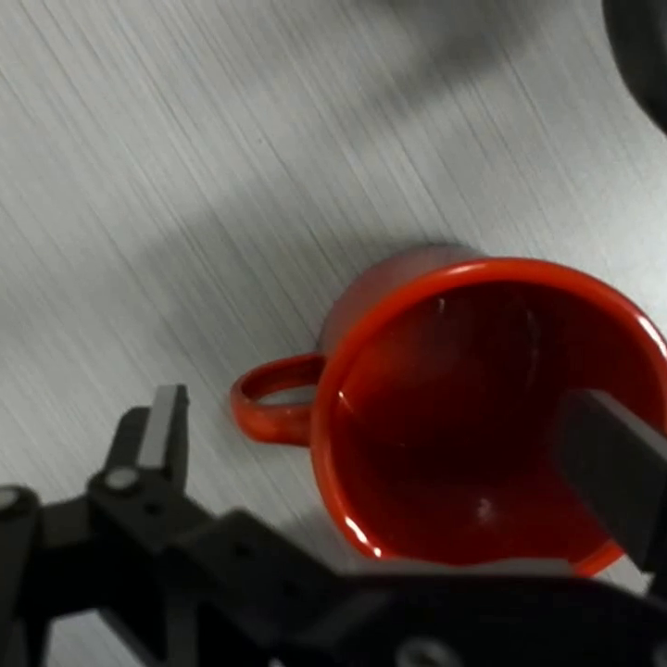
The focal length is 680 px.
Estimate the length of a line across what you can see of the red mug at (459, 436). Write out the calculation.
True span ≈ 8.9 cm
Opposite edges: (351, 542), (613, 289)
Span in the image = √((613 − 351)² + (542 − 289)²) = 364 px
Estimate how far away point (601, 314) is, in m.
0.17
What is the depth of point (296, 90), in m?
0.23
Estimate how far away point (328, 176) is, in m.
0.24
